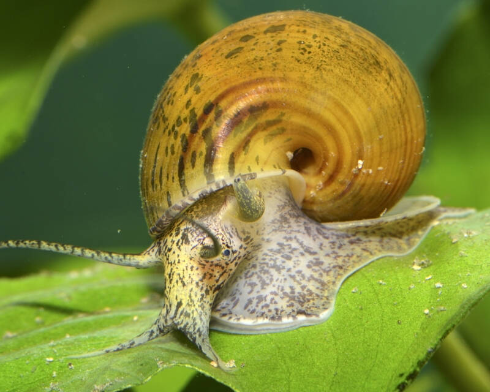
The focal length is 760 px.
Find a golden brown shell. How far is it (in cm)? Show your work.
Location: (288, 116)
Opposite edges: (150, 121), (422, 111)
Size in pixels = √((422 − 150)² + (121 − 111)²) = 272 px
Actual size ≈ 3.8 cm
Distance from the camera = focal length × actual size / size in pixels = 760 × 3.8 / 272 = 10.6 cm
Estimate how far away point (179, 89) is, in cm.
10.5
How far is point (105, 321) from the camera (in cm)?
11.2
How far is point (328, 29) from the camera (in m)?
0.106
